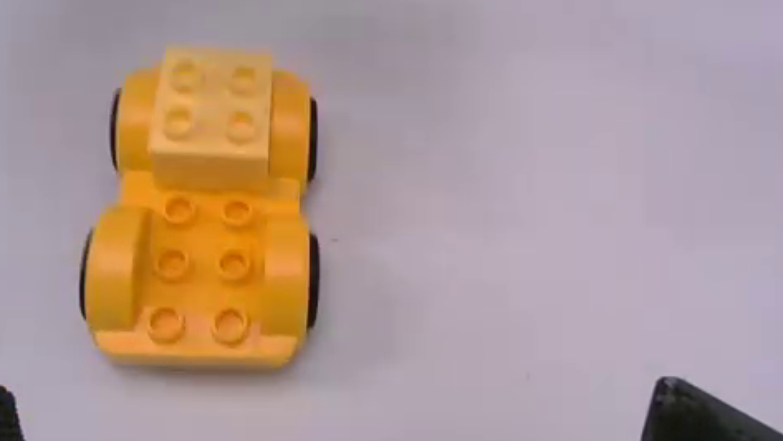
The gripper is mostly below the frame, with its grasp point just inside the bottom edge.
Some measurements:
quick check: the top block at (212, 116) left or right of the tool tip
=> Easy: left.
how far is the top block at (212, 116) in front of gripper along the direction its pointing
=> I'd say 0.093m.
